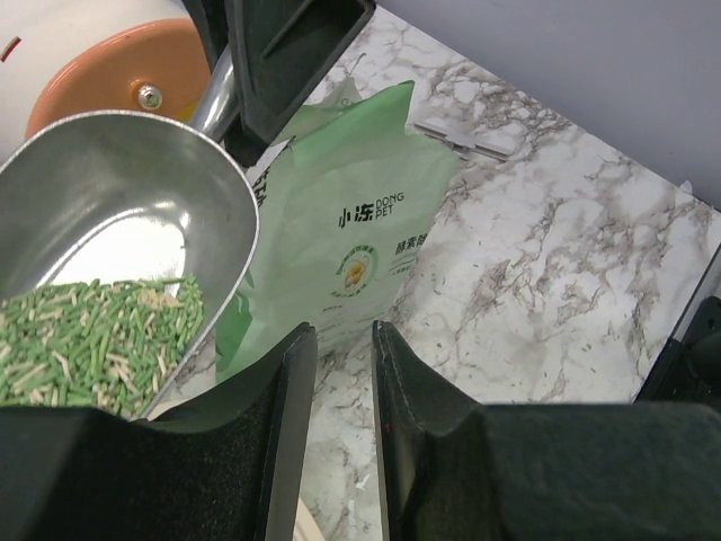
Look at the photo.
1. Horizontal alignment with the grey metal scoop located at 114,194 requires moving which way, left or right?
Left
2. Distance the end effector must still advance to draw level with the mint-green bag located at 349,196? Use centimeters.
14.3 cm
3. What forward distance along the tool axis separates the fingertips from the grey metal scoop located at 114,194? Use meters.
0.052 m
